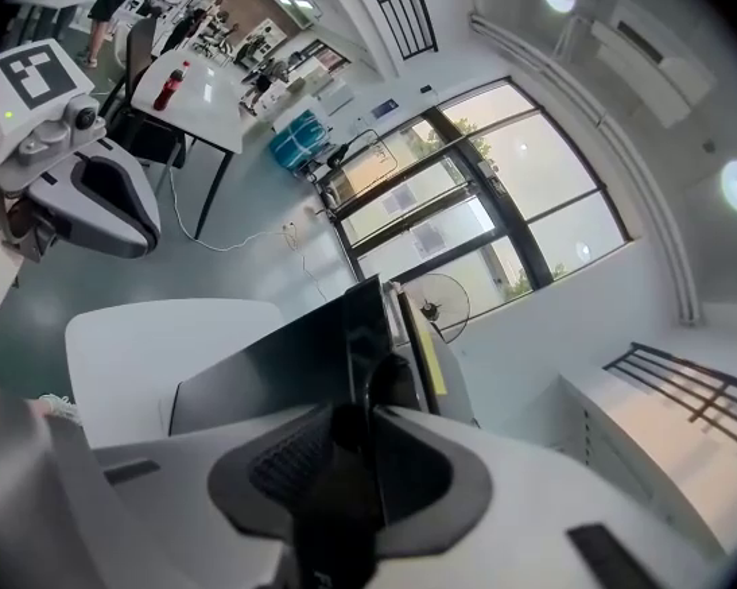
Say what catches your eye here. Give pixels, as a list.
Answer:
- black fridge door (290, 371)

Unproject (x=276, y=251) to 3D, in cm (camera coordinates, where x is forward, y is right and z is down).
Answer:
(202.8, -96.8, -46.7)

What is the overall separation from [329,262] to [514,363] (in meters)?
3.003

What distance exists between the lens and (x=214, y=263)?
1314 mm

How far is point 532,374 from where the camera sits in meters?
2.281

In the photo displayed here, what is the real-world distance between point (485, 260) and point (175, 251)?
351.6 centimetres

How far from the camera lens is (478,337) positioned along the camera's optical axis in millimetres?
2614

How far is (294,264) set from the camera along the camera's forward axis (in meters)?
2.220

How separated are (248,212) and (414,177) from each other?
8.615 feet

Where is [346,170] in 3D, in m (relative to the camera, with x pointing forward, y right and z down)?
(3.579, -0.391, -2.380)

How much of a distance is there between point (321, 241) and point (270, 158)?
1.617 m

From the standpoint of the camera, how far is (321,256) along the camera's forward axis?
2821mm

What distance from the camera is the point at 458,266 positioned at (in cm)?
294.5

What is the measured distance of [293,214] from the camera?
2.621 metres

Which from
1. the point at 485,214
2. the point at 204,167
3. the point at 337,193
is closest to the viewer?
the point at 204,167

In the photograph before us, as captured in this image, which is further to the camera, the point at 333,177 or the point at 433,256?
the point at 333,177

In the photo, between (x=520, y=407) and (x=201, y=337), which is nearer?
(x=201, y=337)

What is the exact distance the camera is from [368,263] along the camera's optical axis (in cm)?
348.9
